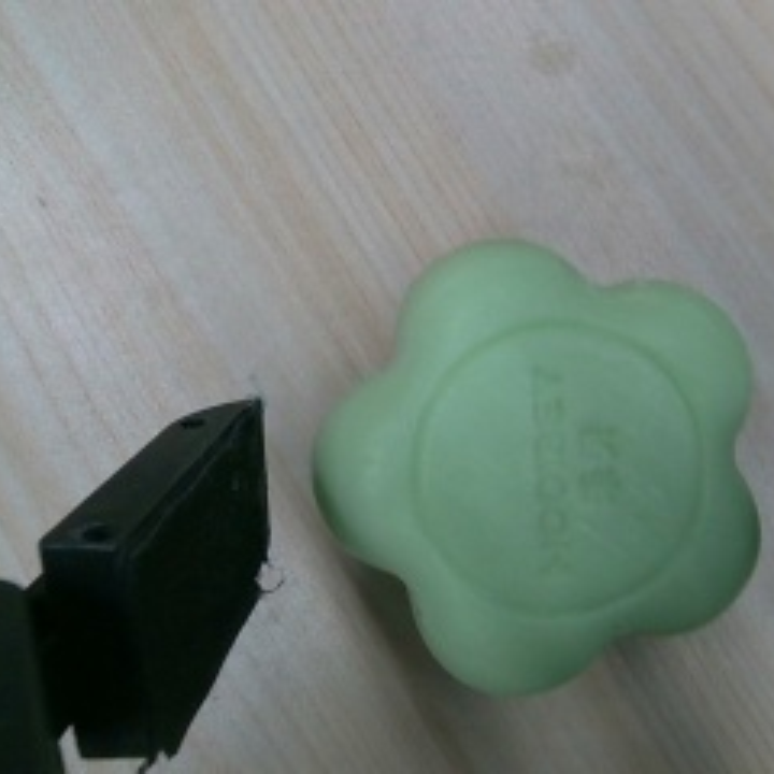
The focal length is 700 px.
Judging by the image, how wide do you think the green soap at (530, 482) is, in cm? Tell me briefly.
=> 5.8 centimeters, roughly.
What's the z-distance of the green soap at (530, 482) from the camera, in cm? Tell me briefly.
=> Somewhere near 9.3 centimeters.
